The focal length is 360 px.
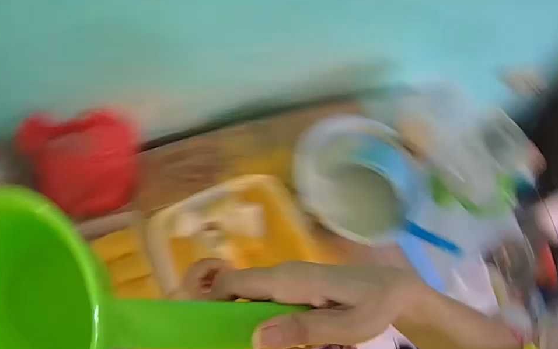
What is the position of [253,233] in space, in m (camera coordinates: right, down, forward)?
(-0.044, 0.102, 0.614)

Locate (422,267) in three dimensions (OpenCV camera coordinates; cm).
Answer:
(26.2, 15.9, 59.5)

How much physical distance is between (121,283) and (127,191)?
0.187m

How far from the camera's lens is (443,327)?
24.8 cm

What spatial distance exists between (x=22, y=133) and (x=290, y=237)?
508 millimetres

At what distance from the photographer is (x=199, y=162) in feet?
2.471

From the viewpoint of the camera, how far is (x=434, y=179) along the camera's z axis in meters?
0.715

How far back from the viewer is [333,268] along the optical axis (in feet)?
0.638

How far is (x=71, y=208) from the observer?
588mm

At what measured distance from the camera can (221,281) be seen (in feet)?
0.645

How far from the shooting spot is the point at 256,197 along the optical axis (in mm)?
630

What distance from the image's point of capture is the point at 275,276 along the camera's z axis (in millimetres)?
193

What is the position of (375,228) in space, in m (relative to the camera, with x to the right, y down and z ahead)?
(0.168, 0.090, 0.606)

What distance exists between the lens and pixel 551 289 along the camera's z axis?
1.243 metres
